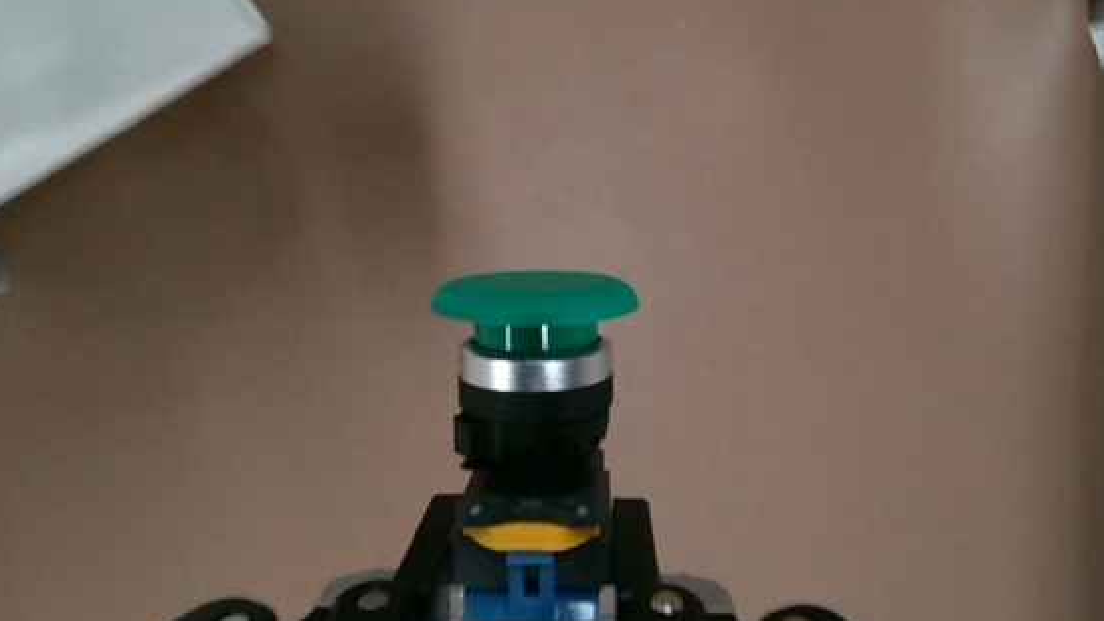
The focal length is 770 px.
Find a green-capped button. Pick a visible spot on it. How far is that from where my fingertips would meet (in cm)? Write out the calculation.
Where the fingertips would meet: at (543, 546), depth ≈ 16.4 cm
Green-capped button: at (525, 313), depth ≈ 13.7 cm
Ahead = object depth - fingertip depth = 13.7 - 16.4 = -2.7 cm
Right of the fingertips ≈ -0.2 cm
Down from the fingertips ≈ -5.2 cm
Distance = √(ahead² + right² + down²) = √((-2.7)² + (-0.2)² + (-5.2)²) = 5.9 cm
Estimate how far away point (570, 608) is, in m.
0.133
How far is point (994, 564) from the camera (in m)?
0.472
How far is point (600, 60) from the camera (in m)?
0.373
